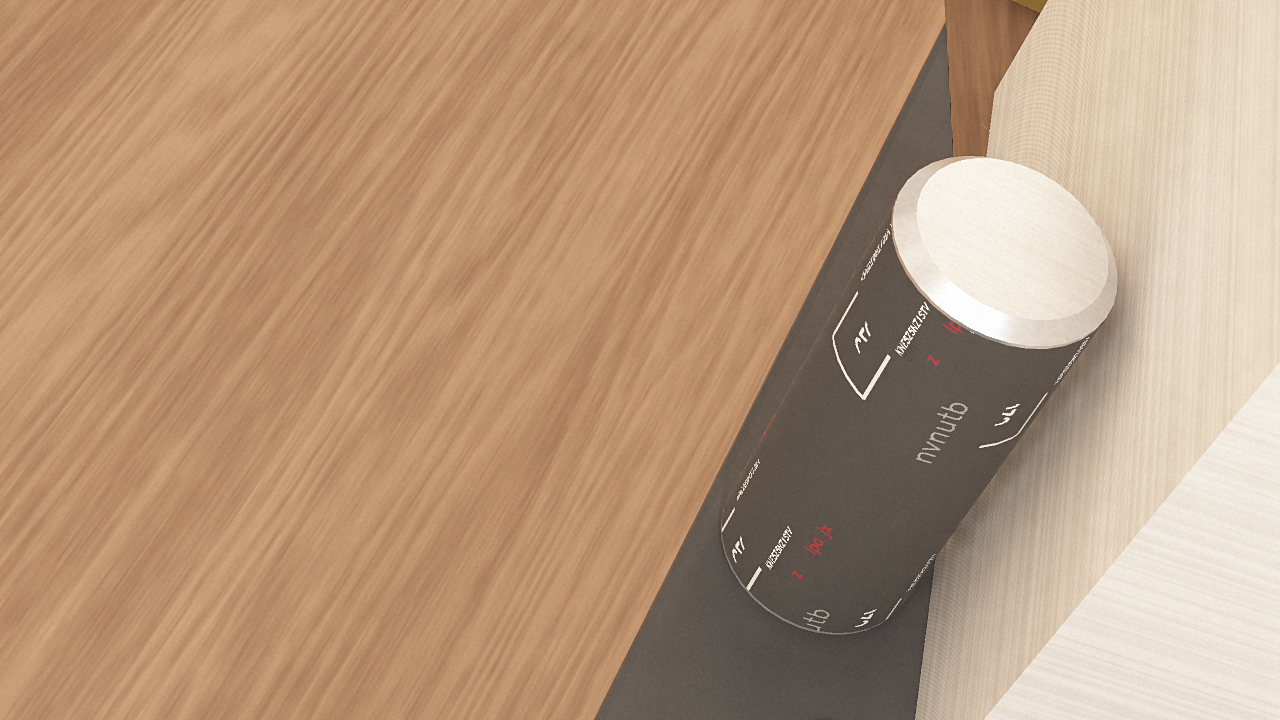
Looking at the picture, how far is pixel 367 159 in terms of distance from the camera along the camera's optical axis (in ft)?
5.798

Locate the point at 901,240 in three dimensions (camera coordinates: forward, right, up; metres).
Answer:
(0.516, 0.057, 0.026)

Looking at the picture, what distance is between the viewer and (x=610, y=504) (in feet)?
5.396

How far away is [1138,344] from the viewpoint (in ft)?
1.710

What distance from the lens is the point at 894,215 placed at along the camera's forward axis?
1.708 ft

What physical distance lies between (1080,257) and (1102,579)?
2.90 inches

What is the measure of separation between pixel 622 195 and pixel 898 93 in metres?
0.288

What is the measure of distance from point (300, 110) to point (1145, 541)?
1360mm

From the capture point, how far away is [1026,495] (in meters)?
0.569

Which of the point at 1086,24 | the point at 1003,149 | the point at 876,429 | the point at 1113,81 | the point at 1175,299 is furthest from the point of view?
the point at 1003,149

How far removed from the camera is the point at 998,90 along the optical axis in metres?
0.743

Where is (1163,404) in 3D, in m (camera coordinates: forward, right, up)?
(0.492, 0.108, -0.009)

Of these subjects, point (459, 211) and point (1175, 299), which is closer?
point (1175, 299)

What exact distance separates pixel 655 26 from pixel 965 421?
4.701 feet

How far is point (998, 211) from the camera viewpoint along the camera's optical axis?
0.525 meters

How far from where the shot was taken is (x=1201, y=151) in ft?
1.710

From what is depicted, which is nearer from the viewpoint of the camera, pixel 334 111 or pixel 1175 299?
pixel 1175 299

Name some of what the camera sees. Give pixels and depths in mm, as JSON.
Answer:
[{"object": "can", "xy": [916, 390], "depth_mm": 528}]
